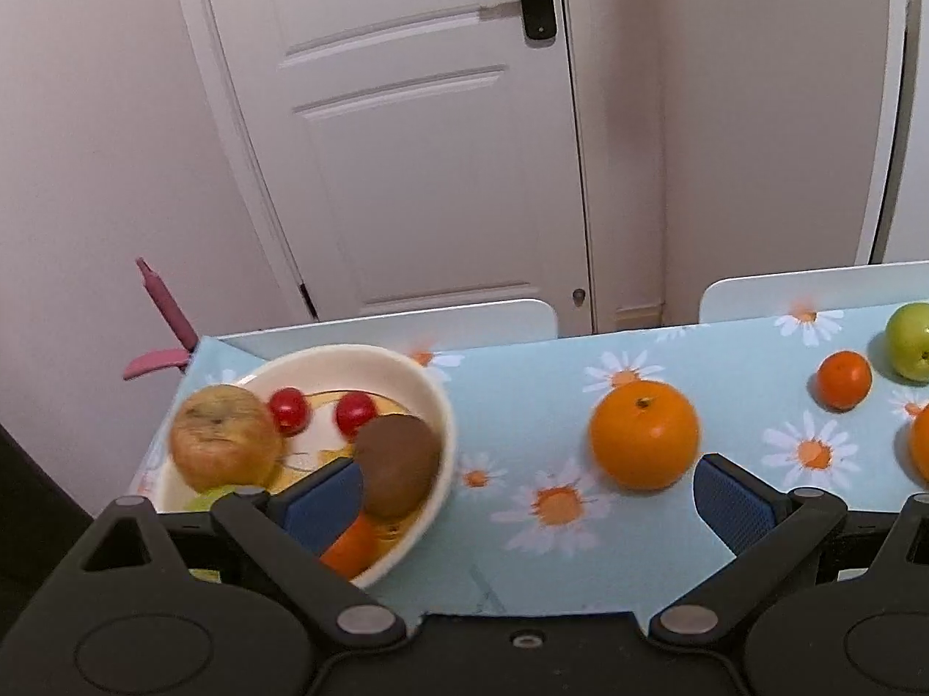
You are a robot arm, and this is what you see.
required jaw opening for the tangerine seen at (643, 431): 5.8 cm
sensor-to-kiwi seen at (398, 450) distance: 28.4 cm
